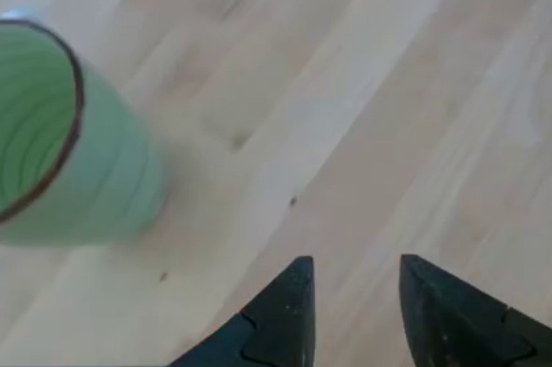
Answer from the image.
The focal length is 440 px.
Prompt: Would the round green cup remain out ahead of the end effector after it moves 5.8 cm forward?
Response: yes

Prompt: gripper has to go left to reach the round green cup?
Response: yes

